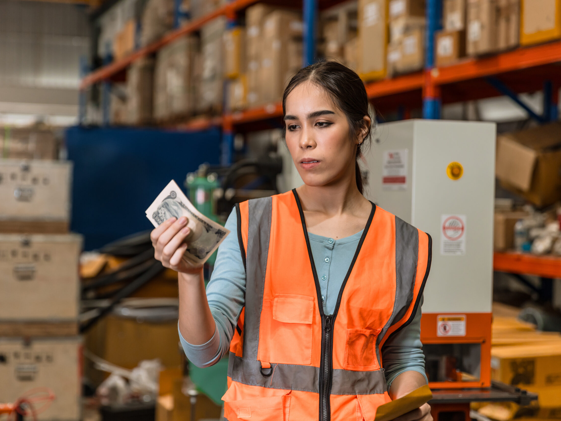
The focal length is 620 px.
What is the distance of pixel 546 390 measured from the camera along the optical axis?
8.65 feet

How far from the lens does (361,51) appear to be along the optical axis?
4560 millimetres

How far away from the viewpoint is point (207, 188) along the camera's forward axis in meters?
4.15

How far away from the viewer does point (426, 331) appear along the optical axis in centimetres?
221

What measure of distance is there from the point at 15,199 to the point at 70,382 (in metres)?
1.28

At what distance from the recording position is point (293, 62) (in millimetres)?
5484

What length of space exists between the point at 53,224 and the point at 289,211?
10.3ft

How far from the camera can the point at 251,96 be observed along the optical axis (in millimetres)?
5898

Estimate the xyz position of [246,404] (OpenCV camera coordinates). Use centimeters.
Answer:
(-8, 44, 139)

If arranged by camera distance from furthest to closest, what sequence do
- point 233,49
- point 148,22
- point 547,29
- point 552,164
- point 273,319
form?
point 148,22 > point 233,49 > point 552,164 > point 547,29 > point 273,319

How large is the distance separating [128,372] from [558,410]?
11.2 ft

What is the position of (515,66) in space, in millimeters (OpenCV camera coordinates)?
(1310, -802, 3491)

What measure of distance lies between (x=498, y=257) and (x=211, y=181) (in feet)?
6.30

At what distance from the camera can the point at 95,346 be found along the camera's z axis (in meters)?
5.45

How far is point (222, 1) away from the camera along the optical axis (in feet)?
21.4

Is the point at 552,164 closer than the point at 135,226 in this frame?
Yes

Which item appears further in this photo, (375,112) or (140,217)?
(140,217)

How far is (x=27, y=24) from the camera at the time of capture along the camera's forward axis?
1605cm

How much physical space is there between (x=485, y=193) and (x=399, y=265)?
913 mm

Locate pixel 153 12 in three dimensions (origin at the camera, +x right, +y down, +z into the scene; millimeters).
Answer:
(-1669, -2604, 8146)

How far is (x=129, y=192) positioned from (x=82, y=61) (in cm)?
638

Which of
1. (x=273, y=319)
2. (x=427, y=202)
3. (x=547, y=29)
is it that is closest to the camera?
(x=273, y=319)

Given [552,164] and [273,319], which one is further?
[552,164]
